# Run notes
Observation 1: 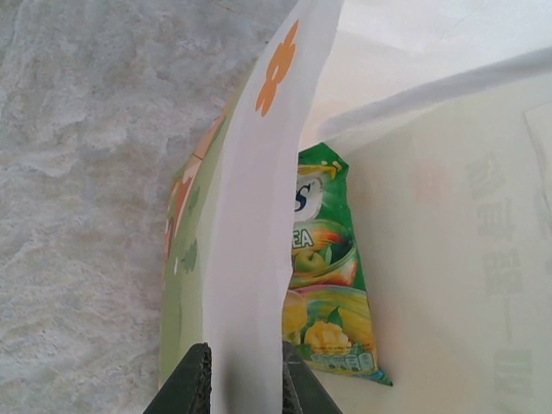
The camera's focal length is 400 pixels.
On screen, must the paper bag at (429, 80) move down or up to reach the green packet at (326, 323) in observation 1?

down

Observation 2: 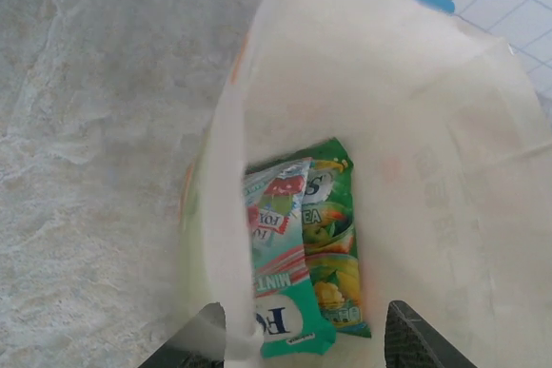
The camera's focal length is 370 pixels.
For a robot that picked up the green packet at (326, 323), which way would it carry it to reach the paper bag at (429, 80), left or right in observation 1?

right

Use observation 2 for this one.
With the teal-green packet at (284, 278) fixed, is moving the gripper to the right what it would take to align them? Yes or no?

no

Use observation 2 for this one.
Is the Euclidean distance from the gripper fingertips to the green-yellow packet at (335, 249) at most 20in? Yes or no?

yes

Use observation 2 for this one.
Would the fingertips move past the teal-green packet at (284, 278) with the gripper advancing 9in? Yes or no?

yes

